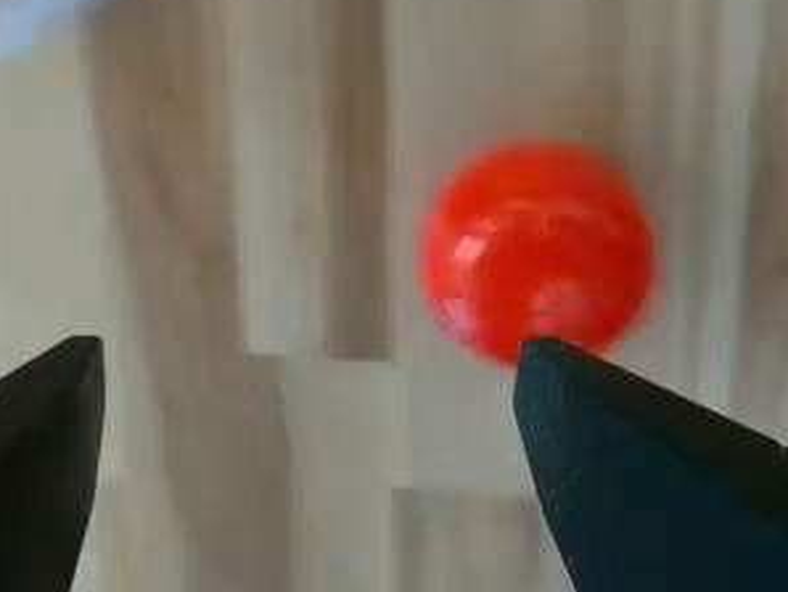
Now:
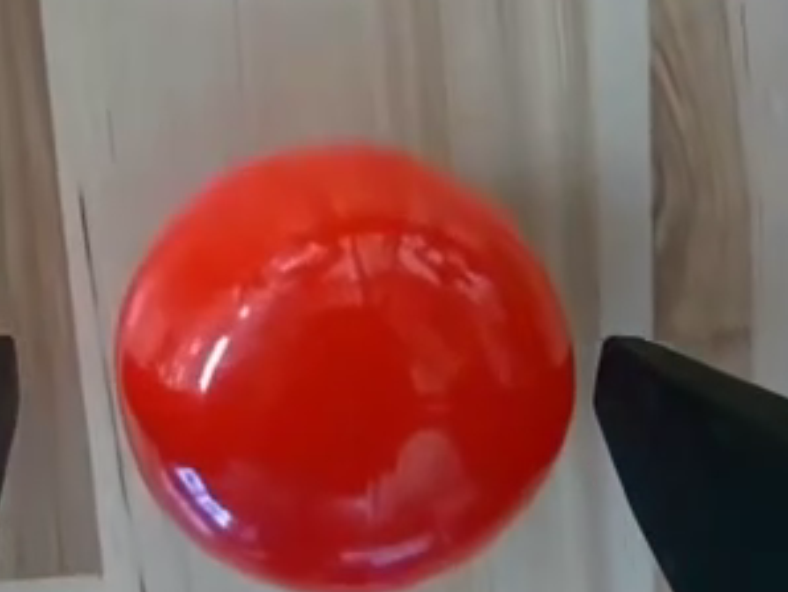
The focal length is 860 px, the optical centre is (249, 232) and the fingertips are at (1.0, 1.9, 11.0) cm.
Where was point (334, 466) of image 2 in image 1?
[531, 301]
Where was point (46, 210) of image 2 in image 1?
[380, 156]
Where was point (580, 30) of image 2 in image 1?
[710, 78]
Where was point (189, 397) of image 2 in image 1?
[451, 269]
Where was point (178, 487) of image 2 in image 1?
[443, 310]
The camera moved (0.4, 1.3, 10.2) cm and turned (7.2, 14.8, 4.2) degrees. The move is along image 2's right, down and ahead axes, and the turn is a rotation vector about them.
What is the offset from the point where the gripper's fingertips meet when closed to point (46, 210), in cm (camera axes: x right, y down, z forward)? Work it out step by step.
In image 1: (380, 156)
Lens distortion: small
Without the rotation = (380, 156) rotated by (-7.2, -14.8, -4.2) degrees = (154, 264)
Disparity in x = 154 - 46 = 108 px
Pixels from centre = 154 - 249 = -95 px
Depth = (focal length · move right - pixels from centre · move ahead) / disparity = (860 · 0.4 - (-95) · 10.2) / 108 = (344 - (-969)) / 108 = 1313 / 108 = 12.2 cm
Right of the camera = (x - centre x) · depth / focal length = (46 - 249) · 12.2 / 860 = -2.9 cm
Down from the camera = (y - centre y) · depth / focal length = (210 - 232) · 12.2 / 860 = -0.3 cm
Offset = (right, down, depth) - fingertips = (-2.9, -0.3, 12.2) - (1.0, 1.9, 11.0) = (-3.9, -2.2, 1.2) cm
Would the fingertips close on that exact spot? no
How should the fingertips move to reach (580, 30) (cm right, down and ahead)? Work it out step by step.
In image 1: (710, 78)
Lens distortion: small
Without the rotation = (710, 78) rotated by (-7.2, -14.8, -4.2) degrees = (442, 175)
Disparity in y = 175 - 30 = 145 px
Pixels from centre = 175 - 232 = -57 px
Depth = (focal length · move down - pixels from centre · move ahead) / disparity = (860 · 1.3 - (-57) · 10.2) / 145 = (1118 - (-581.4)) / 145 = 1699.4 / 145 = 11.7 cm
Right of the camera = (x - centre x) · depth / focal length = (580 - 249) · 11.7 / 860 = 4.5 cm
Down from the camera = (y - centre y) · depth / focal length = (30 - 232) · 11.7 / 860 = -2.7 cm
Offset = (right, down, depth) - fingertips = (4.5, -2.7, 11.7) - (1.0, 1.9, 11.0) = (3.5, -4.6, 0.7) cm
Would the fingertips close on that exact spot? no
